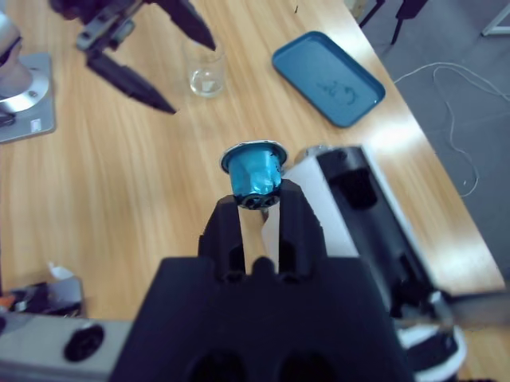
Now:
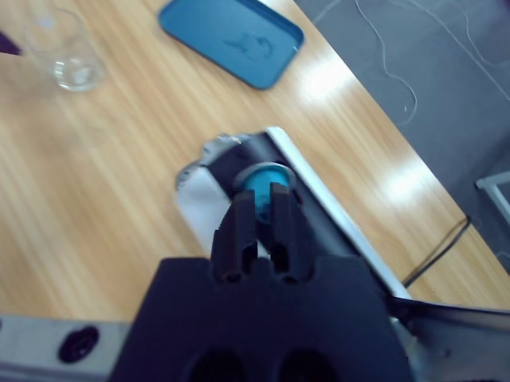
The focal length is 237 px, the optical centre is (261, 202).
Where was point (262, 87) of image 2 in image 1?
[341, 125]
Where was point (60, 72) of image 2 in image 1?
[194, 79]
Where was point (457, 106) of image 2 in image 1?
out of view
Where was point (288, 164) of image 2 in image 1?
[371, 173]
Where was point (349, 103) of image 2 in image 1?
[416, 158]
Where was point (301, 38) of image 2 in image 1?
[383, 94]
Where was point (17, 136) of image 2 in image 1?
[150, 116]
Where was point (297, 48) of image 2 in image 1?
[377, 101]
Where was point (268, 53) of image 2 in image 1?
[351, 101]
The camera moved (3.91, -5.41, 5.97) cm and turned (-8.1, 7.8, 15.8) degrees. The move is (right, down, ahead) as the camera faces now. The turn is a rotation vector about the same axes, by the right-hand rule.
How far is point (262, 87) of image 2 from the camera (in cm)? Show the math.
Same point in image 1: (341, 125)
Lens distortion: small
With the camera's turn undone = (341, 125) rotated by (8.1, -7.8, -15.8) degrees = (282, 74)
Shift in x = 282 − 262 = 20 px
Pixels from centre = 282 − 261 = 21 px
Depth = (focal length × move right − pixels from centre × move ahead) / shift = (237 × 3.91 − 21 × 5.97) / 20 = (926.67 − 125.37) / 20 = 801.3 / 20 = 40.1 cm
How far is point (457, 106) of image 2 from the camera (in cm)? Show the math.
Same point in image 1: out of view, so can't triangulate
Estimated depth ≈ 157.6 cm
